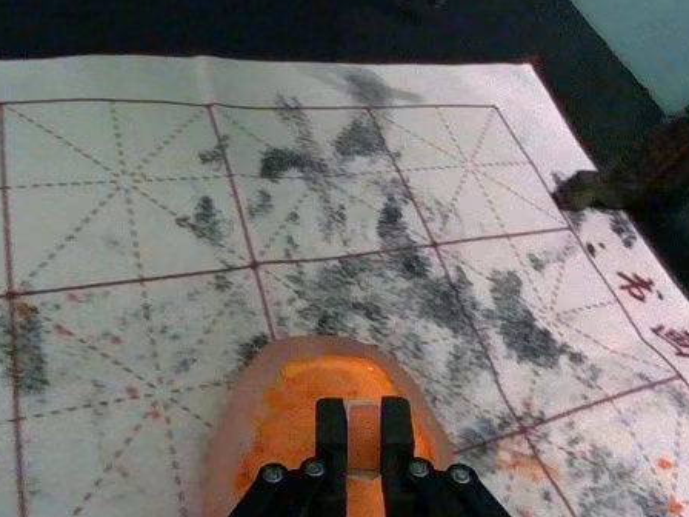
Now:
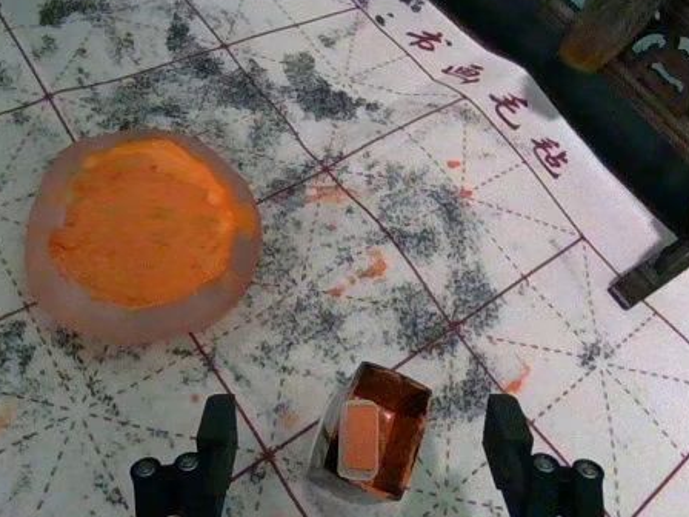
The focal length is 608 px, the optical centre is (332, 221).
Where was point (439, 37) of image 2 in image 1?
[650, 286]
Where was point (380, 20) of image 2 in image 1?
[591, 250]
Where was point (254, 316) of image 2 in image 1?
out of view
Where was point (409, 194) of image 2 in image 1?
[616, 494]
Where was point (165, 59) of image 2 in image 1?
[373, 246]
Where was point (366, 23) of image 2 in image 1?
[577, 250]
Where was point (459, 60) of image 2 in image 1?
[670, 321]
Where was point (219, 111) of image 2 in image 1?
[419, 324]
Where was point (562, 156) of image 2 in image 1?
out of view
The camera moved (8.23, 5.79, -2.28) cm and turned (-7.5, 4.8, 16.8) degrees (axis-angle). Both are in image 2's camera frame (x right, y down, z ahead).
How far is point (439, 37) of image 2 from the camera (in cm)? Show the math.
Match in image 1: (650, 286)
Lens distortion: small
With the camera's turn undone = (650, 286) rotated by (7.5, -4.8, -16.8) degrees = (583, 122)
Shift in x = 583 - 439 = 144 px
Pixels from centre = 583 - 332 = 251 px
Depth = (focal length · move right - pixels from centre · move ahead) / shift = (608 · 8.23 - 251 · (-2.28)) / 144 = (5003.84 - (-572.28)) / 144 = 5576.12 / 144 = 38.7 cm
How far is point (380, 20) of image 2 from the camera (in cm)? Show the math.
Match in image 1: (591, 250)
Lens distortion: small
With the camera's turn undone = (591, 250) rotated by (7.5, -4.8, -16.8) degrees = (522, 104)
Shift in x = 522 - 380 = 142 px
Pixels from centre = 522 - 332 = 190 px
Depth = (focal length · move right - pixels from centre · move ahead) / shift = (608 · 8.23 - 190 · (-2.28)) / 142 = (5003.84 - (-433.2)) / 142 = 5437.04 / 142 = 38.3 cm
